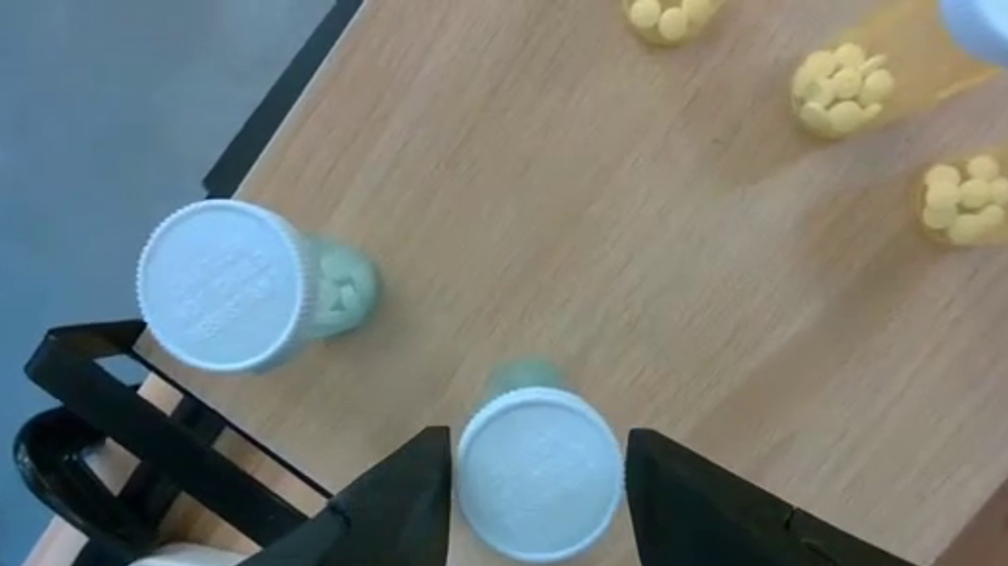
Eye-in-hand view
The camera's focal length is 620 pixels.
the white cap at <538, 467> observed depth - 9 centimetres
